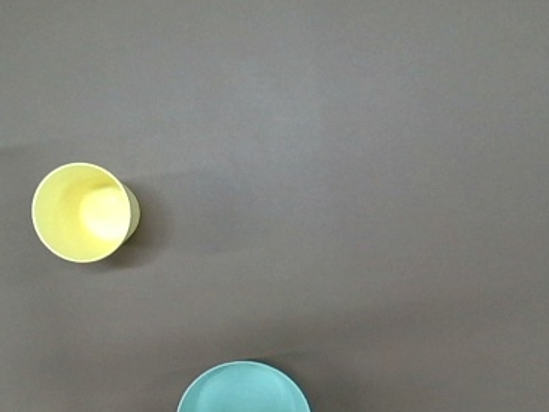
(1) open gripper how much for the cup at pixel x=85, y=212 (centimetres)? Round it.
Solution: 9 centimetres
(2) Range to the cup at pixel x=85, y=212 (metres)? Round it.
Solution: 0.52 metres
